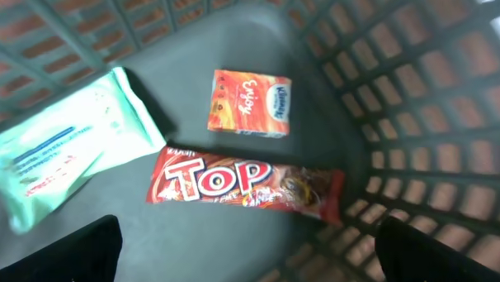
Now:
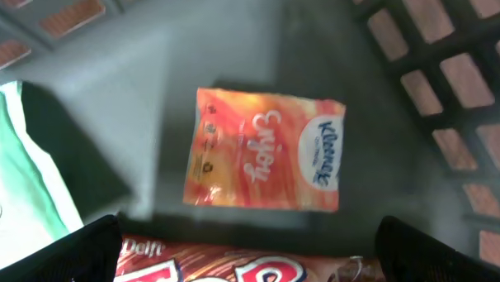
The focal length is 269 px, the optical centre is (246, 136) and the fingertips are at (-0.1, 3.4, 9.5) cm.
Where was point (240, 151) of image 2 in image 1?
[236, 99]
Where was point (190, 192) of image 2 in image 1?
[211, 120]
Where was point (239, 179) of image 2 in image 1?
[236, 113]
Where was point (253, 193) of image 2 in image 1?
[243, 121]
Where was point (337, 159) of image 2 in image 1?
[286, 105]
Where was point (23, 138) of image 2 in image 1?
[127, 92]
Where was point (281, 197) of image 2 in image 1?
[258, 124]
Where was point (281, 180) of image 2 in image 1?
[257, 115]
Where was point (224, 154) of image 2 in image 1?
[228, 100]
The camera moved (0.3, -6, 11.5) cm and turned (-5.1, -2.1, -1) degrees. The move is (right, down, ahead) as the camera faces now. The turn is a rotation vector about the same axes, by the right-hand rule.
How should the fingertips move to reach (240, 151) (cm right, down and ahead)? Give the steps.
Match in image 1: (236, 99)
Lens distortion: small
Without the rotation = (236, 99) rotated by (5.1, 2.1, 1) degrees = (247, 74)
Parallax in y = 74 - 151 = -77 px
Pixels from centre = 74 - 136 = -62 px
Depth = (focal length · move down - pixels from centre · move ahead) / parallax = (269 · (-6) - (-62) · 11.5) / (-77) = (-1614 - (-713)) / (-77) = -901 / (-77) = 11.7 cm
Right of the camera = (x - centre x) · depth / focal length = (240 - 246) · 11.7 / 269 = -0.3 cm
Down from the camera = (y - centre y) · depth / focal length = (151 - 136) · 11.7 / 269 = 0.7 cm
Offset = (right, down, depth) - fingertips = (-0.3, 0.7, 11.7) - (-0.1, 3.4, 9.5) = (-0.2, -2.7, 2.2) cm
Would closing now pinch that exact spot? no
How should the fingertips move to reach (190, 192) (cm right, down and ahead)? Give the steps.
Match in image 1: (211, 120)
Lens distortion: small
Without the rotation = (211, 120) rotated by (5.1, 2.1, 1) degrees = (221, 95)
Parallax in y = 95 - 192 = -97 px
Pixels from centre = 95 - 136 = -41 px
Depth = (focal length · move down - pixels from centre · move ahead) / parallax = (269 · (-6) - (-41) · 11.5) / (-97) = (-1614 - (-471.5)) / (-97) = -1142.5 / (-97) = 11.8 cm
Right of the camera = (x - centre x) · depth / focal length = (190 - 246) · 11.8 / 269 = -2.5 cm
Down from the camera = (y - centre y) · depth / focal length = (192 - 136) · 11.8 / 269 = 2.5 cm
Offset = (right, down, depth) - fingertips = (-2.5, 2.5, 11.8) - (-0.1, 3.4, 9.5) = (-2.4, -0.9, 2.3) cm
Would closing now pinch that exact spot? no
